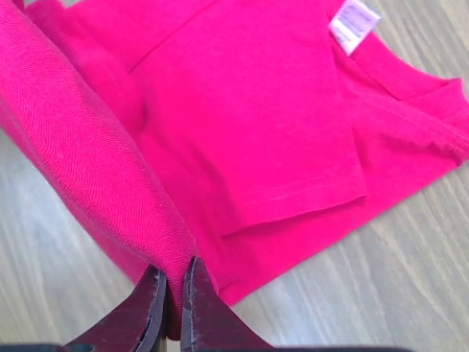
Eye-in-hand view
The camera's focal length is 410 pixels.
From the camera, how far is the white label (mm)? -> 285
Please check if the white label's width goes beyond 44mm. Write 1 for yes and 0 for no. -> 0
